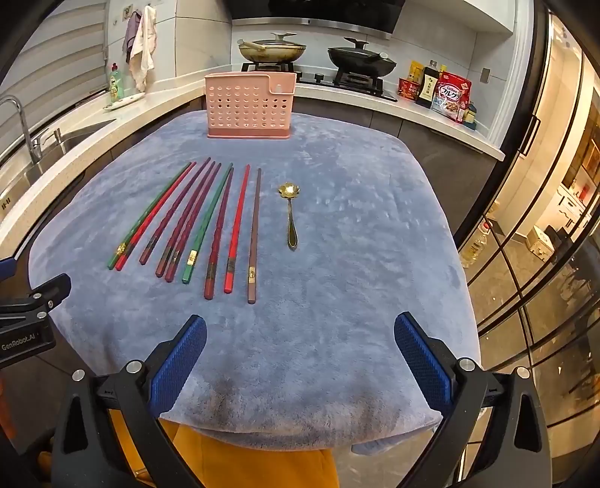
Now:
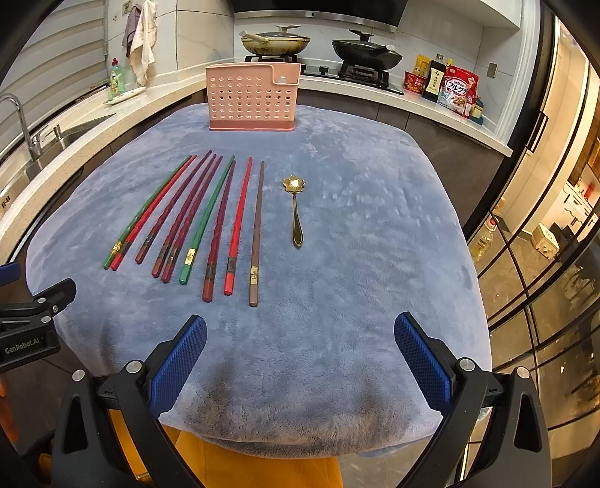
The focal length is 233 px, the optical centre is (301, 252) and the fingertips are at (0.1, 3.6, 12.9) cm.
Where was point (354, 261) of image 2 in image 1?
[344, 261]
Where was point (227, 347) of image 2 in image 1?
[226, 340]
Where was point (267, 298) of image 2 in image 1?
[263, 296]
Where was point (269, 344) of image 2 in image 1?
[265, 337]
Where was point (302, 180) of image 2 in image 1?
[296, 187]
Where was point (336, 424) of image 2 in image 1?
[329, 413]
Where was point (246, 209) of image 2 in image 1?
[244, 214]
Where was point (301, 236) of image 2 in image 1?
[295, 239]
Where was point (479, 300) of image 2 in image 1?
[467, 298]
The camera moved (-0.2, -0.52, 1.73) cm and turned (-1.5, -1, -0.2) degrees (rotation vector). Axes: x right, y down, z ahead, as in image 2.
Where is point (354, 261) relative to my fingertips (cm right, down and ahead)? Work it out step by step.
Match in image 1: (344, 261)
Lens distortion: small
With the camera's turn undone = (344, 261) rotated by (1.5, 1, 0.2) degrees = (348, 255)
Disparity in x = 348 - 354 = -6 px, too small to triangulate
Estimated depth ≈ 24.1 cm
Right of the camera = (x - centre x) · depth / focal length = (354 - 301) · 24.1 / 233 = 5.5 cm
Down from the camera = (y - centre y) · depth / focal length = (261 - 252) · 24.1 / 233 = 0.9 cm
From the fingertips = (right, down, depth) - fingertips = (5.5, 0.9, 24.1) - (0.1, 3.6, 12.9) = (5.4, -2.7, 11.2) cm
Between the fingers? no
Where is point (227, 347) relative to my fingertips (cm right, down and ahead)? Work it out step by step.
Match in image 1: (226, 340)
Lens distortion: large, but it mostly cancels out here
With the camera's turn undone = (226, 340) rotated by (1.5, 1, 0.2) degrees = (231, 332)
Disparity in y = 332 - 347 = -15 px
Pixels from centre = 332 - 252 = 80 px
Depth = (focal length · move down - pixels from centre · move ahead) / disparity = (233 · (-0.52) - 80 · 1.73) / (-15) = (-121.16 - 138.4) / (-15) = -259.56 / (-15) = 17.3 cm
Right of the camera ≈ -6.1 cm
Down from the camera ≈ 7.8 cm
From the fingertips = (right, down, depth) - fingertips = (-6.1, 7.8, 17.3) - (0.1, 3.6, 12.9) = (-6.2, 4.2, 4.4) cm
Between the fingers? no
